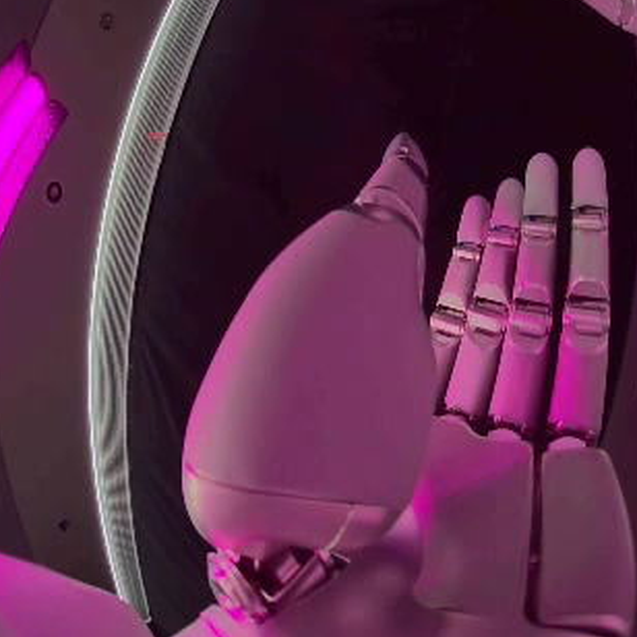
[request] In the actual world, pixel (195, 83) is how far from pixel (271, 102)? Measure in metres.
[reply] About 0.634 metres.
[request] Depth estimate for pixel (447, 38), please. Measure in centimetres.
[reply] 48.5 centimetres.
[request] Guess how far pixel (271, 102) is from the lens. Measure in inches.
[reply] It's 31.6 inches away.
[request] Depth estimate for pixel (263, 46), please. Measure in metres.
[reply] 0.851 metres or so.
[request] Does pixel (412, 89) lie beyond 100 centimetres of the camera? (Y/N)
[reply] N.
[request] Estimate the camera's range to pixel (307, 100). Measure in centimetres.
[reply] Roughly 72.2 centimetres.
